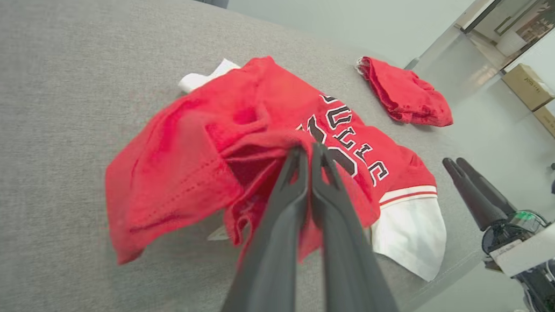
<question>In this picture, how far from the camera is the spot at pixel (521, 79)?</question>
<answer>245.6 cm</answer>
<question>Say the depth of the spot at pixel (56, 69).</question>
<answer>22.6 cm</answer>
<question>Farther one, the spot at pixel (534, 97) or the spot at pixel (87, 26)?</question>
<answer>The spot at pixel (534, 97)</answer>
